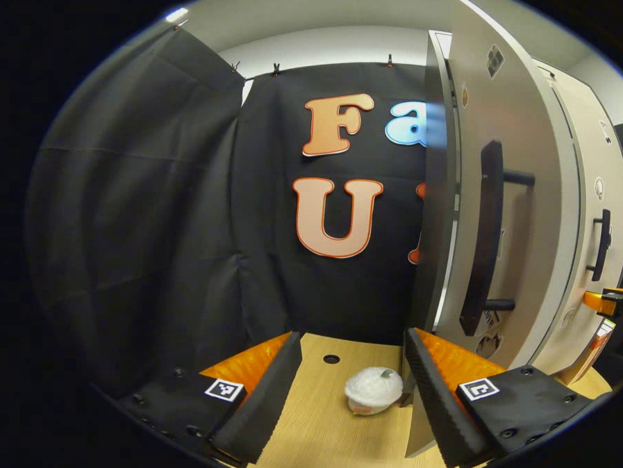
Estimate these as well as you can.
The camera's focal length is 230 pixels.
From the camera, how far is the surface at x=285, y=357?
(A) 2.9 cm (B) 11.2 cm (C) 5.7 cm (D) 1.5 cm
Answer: B
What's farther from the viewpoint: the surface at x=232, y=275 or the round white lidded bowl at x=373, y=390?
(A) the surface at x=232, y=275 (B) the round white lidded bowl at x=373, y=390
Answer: A
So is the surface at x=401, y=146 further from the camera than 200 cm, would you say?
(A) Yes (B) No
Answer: B
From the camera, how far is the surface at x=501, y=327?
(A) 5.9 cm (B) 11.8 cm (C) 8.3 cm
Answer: B
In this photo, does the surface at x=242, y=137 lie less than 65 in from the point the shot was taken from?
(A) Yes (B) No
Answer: A
